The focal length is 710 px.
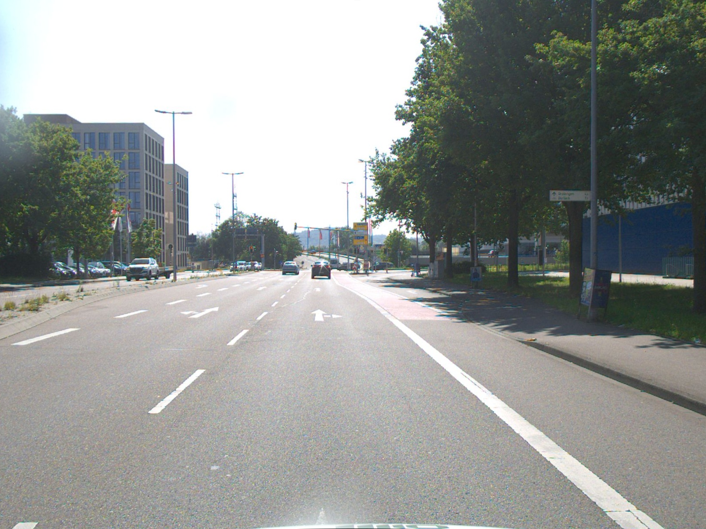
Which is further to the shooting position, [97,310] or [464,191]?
[464,191]

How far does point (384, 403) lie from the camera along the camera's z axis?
775 cm

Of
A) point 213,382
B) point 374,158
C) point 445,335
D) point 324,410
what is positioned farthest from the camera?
point 374,158

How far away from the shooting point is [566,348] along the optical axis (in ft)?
39.5

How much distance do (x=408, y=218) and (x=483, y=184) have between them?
24.6 meters

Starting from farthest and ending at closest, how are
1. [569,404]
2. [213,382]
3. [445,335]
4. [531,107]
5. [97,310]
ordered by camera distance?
1. [531,107]
2. [97,310]
3. [445,335]
4. [213,382]
5. [569,404]

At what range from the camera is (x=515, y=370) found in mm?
10259

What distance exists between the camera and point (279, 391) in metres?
8.50

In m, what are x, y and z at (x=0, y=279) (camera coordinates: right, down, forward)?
(-25.09, 1.03, 50.79)

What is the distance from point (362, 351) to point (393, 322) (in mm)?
6426

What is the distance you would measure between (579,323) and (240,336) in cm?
804

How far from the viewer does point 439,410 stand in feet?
24.3

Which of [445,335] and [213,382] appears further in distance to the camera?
[445,335]

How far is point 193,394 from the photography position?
27.0ft

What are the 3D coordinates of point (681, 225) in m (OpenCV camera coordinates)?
(22.47, -2.56, 48.62)

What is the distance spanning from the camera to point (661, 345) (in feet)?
39.9

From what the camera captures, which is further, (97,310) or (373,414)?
(97,310)

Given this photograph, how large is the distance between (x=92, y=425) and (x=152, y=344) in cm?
666

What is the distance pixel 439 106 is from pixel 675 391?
20.1 metres

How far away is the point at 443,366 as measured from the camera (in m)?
10.9

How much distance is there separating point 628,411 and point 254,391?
419cm

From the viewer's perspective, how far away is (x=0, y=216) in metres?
46.6

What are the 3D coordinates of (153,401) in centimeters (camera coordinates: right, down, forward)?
(-220, 144, 788)
